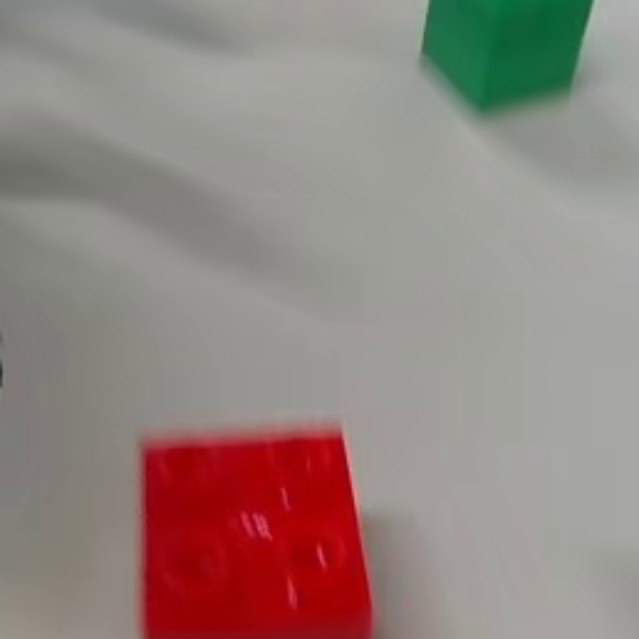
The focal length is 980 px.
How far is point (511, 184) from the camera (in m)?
0.24
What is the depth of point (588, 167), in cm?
24.9
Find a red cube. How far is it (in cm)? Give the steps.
Pixel: (253, 575)
Edges: (141, 588), (368, 570)
Apparent span = sqrt((368 - 141)**2 + (588 - 570)**2) = 228 px
Actual span ~ 3.1 cm
Depth = focal length * actual span / apparent span = 980 * 3.1 / 228 = 13.3 cm
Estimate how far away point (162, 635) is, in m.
0.13
